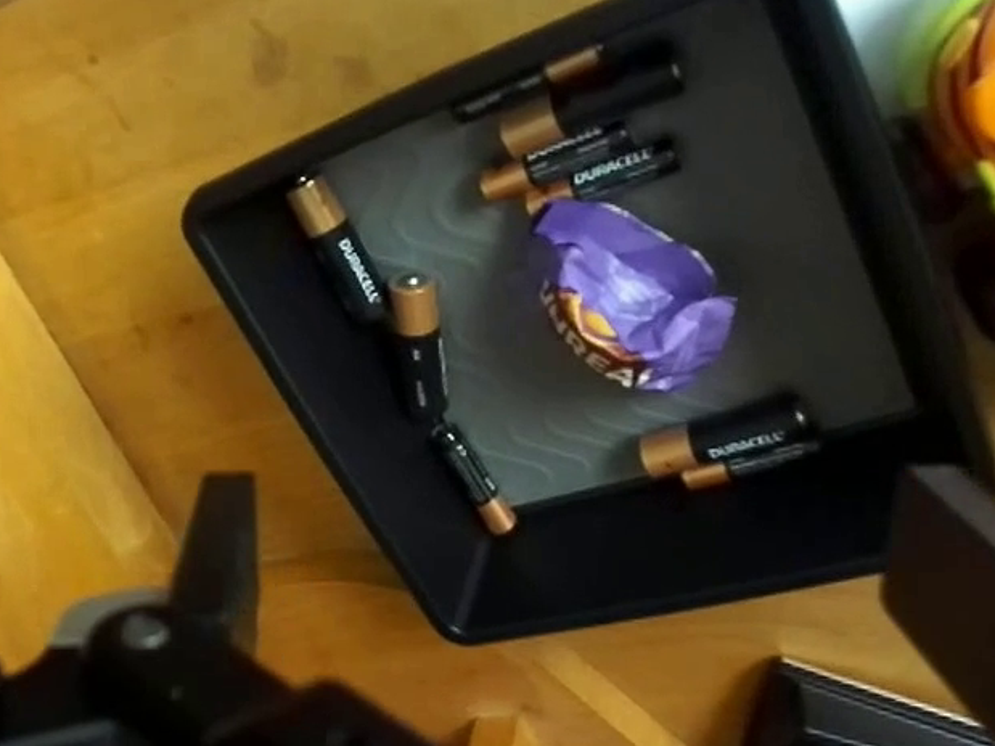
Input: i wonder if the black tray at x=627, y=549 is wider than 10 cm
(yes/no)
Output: Yes
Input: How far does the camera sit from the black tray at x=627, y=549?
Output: Roughly 36.5 cm
